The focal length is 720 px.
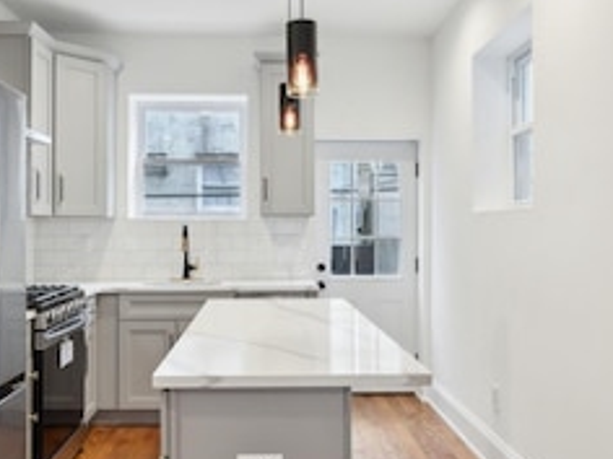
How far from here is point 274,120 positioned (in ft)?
17.2

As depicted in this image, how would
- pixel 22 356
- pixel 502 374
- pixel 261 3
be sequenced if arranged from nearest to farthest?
pixel 22 356 → pixel 502 374 → pixel 261 3

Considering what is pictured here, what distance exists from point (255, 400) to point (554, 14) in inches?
88.6

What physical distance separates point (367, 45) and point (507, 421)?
3087mm

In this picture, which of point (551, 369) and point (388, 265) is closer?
point (551, 369)

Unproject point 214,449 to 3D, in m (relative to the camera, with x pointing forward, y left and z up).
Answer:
(1.84, 0.24, -0.56)

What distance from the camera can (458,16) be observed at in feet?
15.7

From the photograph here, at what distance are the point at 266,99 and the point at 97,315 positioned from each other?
1.94 m

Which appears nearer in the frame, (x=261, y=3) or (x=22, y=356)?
(x=22, y=356)

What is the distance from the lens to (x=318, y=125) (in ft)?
18.3

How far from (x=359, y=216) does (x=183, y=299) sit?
1722 mm

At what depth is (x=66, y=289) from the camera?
4.02m

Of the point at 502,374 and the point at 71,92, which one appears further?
the point at 71,92

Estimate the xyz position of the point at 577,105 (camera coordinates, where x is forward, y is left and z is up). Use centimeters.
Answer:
(292, -107, 50)

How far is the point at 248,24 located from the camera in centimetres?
521

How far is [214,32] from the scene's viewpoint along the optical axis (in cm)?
539

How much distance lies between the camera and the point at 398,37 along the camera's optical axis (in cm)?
561

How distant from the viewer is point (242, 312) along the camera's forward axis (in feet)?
10.0

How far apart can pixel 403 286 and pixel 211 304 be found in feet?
9.14

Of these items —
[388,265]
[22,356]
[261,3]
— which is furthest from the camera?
[388,265]

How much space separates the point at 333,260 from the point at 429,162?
1.07m

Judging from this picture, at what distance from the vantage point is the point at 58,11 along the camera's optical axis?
4863 mm

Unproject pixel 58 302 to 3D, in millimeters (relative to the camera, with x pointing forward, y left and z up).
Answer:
(3647, 1276, -370)
